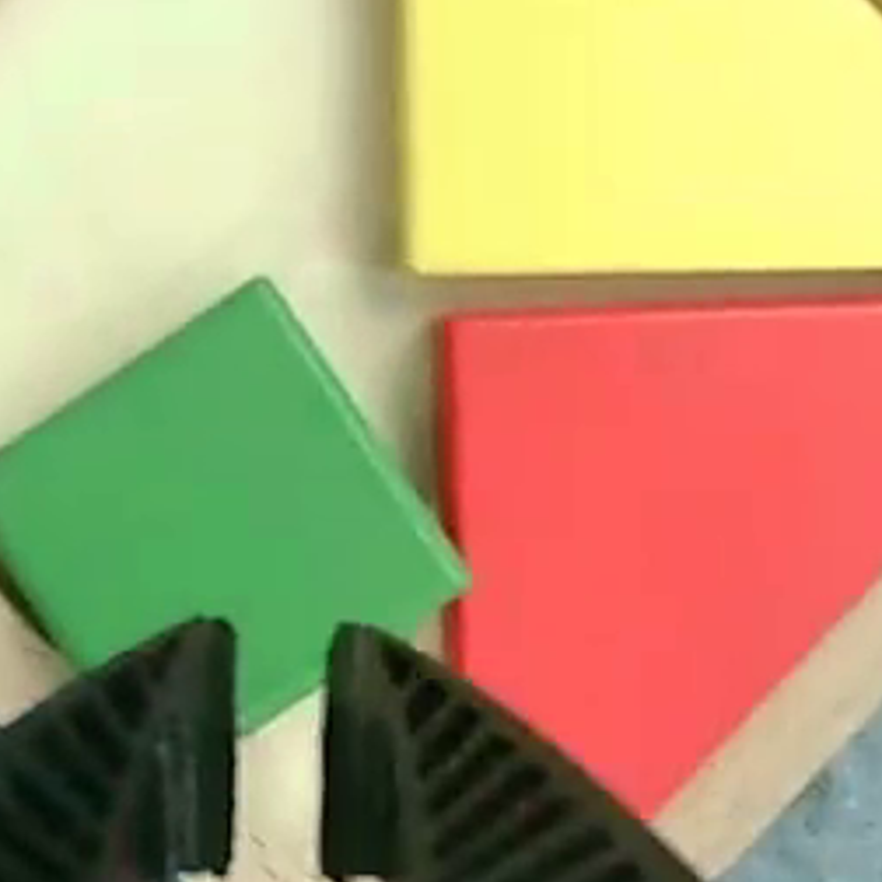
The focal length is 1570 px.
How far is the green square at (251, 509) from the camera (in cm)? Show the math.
Actual span: about 3.6 cm
Edge pixels: (54, 642), (370, 429)
Apparent span = sqrt((370 - 54)^2 + (642 - 429)^2) = 381 px
Distance = focal length * actual span / apparent span = 1570 * 3.6 / 381 = 14.8 cm
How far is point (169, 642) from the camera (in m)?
0.117
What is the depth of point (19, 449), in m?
0.147
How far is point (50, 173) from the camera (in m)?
0.154
